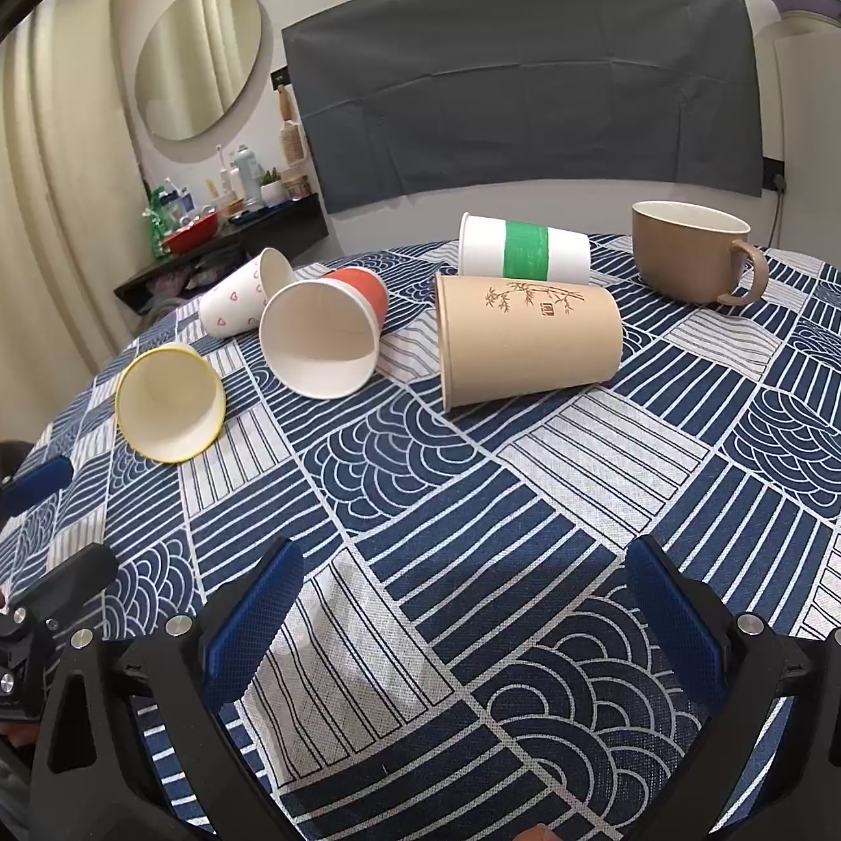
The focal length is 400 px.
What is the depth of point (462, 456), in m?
0.184
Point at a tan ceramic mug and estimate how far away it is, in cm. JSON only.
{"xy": [689, 249], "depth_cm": 22.6}
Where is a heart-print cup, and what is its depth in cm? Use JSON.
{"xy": [231, 308], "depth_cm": 31.8}
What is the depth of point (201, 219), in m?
0.804
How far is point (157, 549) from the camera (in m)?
0.164
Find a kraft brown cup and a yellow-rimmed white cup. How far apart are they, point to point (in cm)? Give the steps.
Kraft brown cup: at (509, 337), depth ~ 16.8 cm
Yellow-rimmed white cup: at (169, 402), depth ~ 21.1 cm
Difference across the image ~ 21.2 cm
Depth difference = 21.1 - 16.8 = 4.3 cm
Straight-line distance = sqrt(difference across the image**2 + depth difference**2) = sqrt(21.2**2 + 4.3**2) = 21.6 cm
